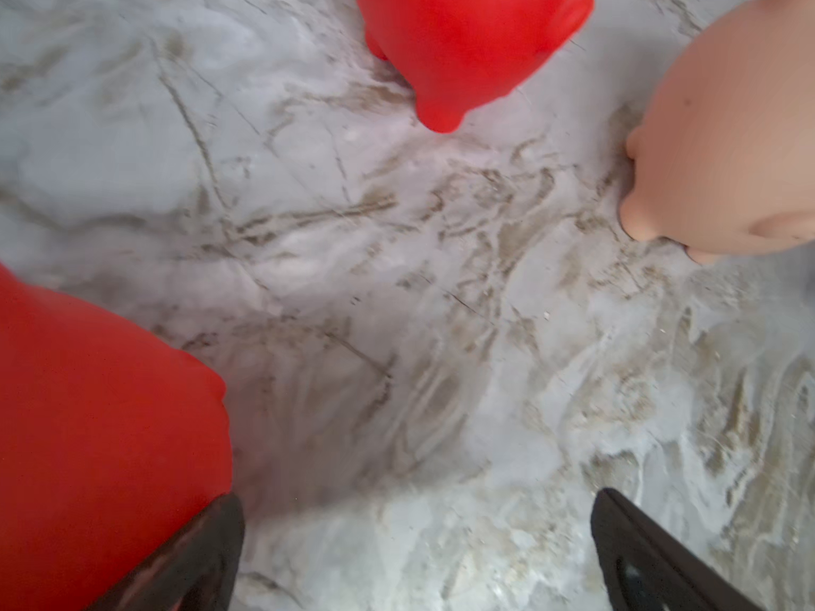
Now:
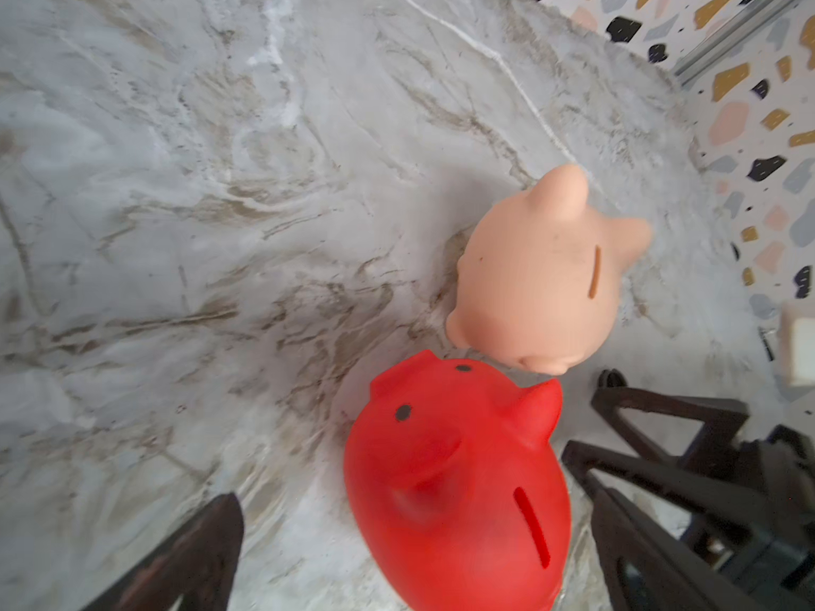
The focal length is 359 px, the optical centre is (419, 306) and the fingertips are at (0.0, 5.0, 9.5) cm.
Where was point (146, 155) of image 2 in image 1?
[293, 46]
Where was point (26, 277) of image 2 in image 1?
[209, 172]
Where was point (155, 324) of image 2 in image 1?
[322, 215]
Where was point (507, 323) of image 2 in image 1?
[733, 178]
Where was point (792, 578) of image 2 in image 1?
out of view
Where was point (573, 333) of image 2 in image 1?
out of view
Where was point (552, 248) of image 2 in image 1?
out of view
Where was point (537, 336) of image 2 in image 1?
[793, 182]
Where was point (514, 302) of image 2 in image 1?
[750, 143]
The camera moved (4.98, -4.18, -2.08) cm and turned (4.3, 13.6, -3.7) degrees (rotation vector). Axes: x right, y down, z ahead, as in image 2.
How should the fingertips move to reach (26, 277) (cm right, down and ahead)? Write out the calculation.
In image 1: (209, 172)
Lens distortion: small
With the camera's turn undone = (209, 172) rotated by (-4.3, -13.6, 3.7) degrees = (93, 162)
Parallax in y = 162 - 277 = -115 px
Pixels from centre = 162 - 306 = -144 px
Depth = (focal length * move down - pixels from centre * move ahead) / parallax = (359 * (-4.18) - (-144) * (-2.08)) / (-115) = (-1500.62 - 299.52) / (-115) = -1800.14 / (-115) = 15.7 cm
Right of the camera = (x - centre x) * depth / focal length = (26 - 419) * 15.7 / 359 = -17.2 cm
Down from the camera = (y - centre y) * depth / focal length = (277 - 306) * 15.7 / 359 = -1.3 cm
From the fingertips = (right, down, depth) - fingertips = (-17.2, -1.3, 15.7) - (0.0, 5.0, 9.5) = (-17.2, -6.3, 6.2) cm
Is that point where the fingertips would close? no
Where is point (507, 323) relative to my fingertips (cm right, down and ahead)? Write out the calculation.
In image 1: (733, 178)
Lens distortion: small
With the camera's turn undone = (733, 178) rotated by (-4.3, -13.6, 3.7) degrees = (607, 239)
Parallax in x = 607 - 507 = 100 px
Pixels from centre = 607 - 419 = 188 px
Depth = (focal length * move right - pixels from centre * move ahead) / parallax = (359 * 4.98 - 188 * (-2.08)) / 100 = (1787.82 - (-391.04)) / 100 = 2178.86 / 100 = 21.8 cm
Right of the camera = (x - centre x) * depth / focal length = (507 - 419) * 21.8 / 359 = 5.3 cm
Down from the camera = (y - centre y) * depth / focal length = (323 - 306) * 21.8 / 359 = 1.0 cm
From the fingertips = (right, down, depth) - fingertips = (5.3, 1.0, 21.8) - (0.0, 5.0, 9.5) = (5.3, -4.0, 12.3) cm
Is that point where the fingertips would close? no
